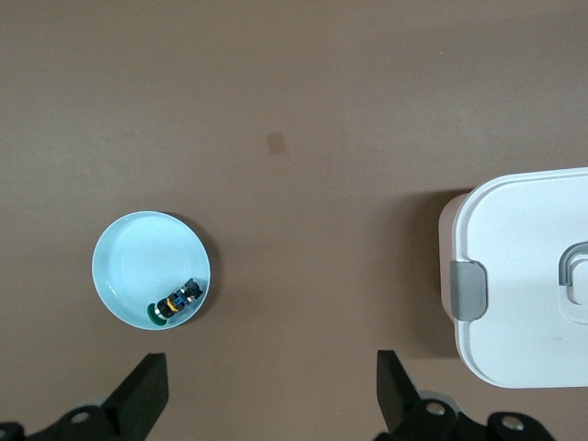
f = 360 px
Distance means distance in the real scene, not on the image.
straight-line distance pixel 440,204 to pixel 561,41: 10.7 in
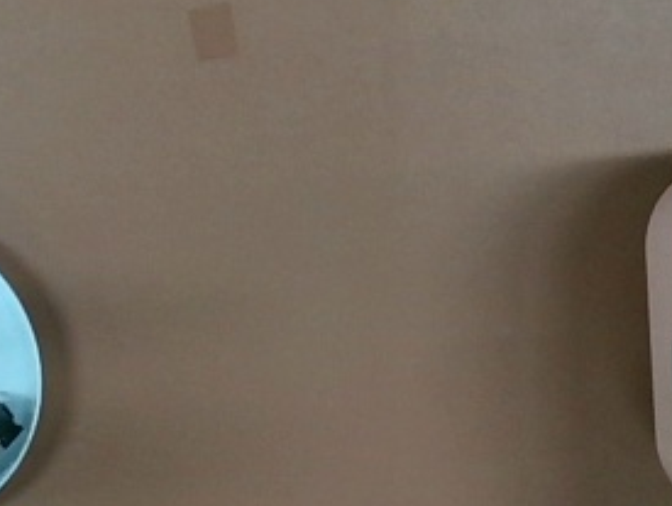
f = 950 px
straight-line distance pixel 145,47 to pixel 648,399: 13.6 in
